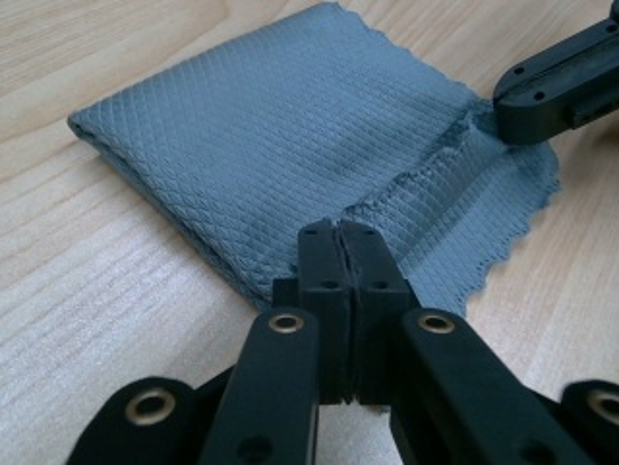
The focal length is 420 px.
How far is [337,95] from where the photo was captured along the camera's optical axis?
0.144 meters

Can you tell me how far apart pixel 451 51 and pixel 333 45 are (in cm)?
6.3

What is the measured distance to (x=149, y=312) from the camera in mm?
106

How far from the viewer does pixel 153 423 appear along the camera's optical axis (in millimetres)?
54

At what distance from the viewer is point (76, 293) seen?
0.105 m

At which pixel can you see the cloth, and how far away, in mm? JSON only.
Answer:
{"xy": [291, 124], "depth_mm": 127}

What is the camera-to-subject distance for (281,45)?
0.514 ft

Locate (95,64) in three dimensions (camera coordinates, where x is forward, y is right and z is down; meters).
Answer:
(0.146, -0.076, -0.060)

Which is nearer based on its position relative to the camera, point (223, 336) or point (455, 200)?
point (223, 336)

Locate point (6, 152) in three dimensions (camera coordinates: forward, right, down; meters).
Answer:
(0.121, -0.090, -0.024)

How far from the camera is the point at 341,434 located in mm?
101

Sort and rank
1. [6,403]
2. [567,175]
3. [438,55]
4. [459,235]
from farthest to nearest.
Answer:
[438,55] > [567,175] > [459,235] > [6,403]

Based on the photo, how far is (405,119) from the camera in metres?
0.146

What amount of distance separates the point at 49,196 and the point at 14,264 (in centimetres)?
2.2

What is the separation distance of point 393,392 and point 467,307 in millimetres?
47

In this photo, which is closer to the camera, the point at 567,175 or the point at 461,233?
the point at 461,233

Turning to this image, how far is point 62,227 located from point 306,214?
0.221 ft

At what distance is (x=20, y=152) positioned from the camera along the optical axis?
0.122 metres
